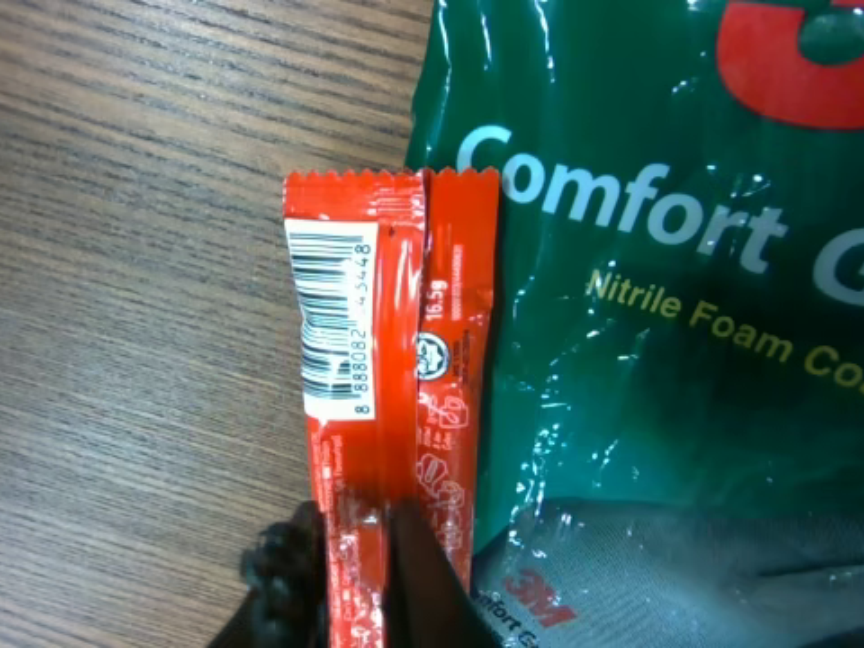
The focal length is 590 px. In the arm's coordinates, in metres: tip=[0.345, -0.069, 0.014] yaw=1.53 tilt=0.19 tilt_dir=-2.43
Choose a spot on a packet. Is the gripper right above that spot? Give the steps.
Packet: at (704, 132)
Where the gripper would land: (376, 453)
Gap right in the image ≈ 0.043 m
Gap up in the image ≈ 0.063 m
Image right, in the arm's axes = (cos(yaw), sin(yaw)) = (cos(1.53), sin(1.53)) = (0.041, 0.999)
Image up, in the arm's axes = (-sin(yaw), cos(yaw)) = (-0.999, 0.041)
Move = gap right × image right + gap up × image up = 0.043 × (0.041, 0.999) + 0.063 × (-0.999, 0.041) = (-0.061, 0.046) m
Target = tip + move = (0.345, -0.069) + (-0.061, 0.046) = (0.284, -0.023) m
Distance to move = √((-0.061)² + 0.046²) = 0.076 m
Lined up (within 0.02 m)? 0.076 ≥ 0.02, so no
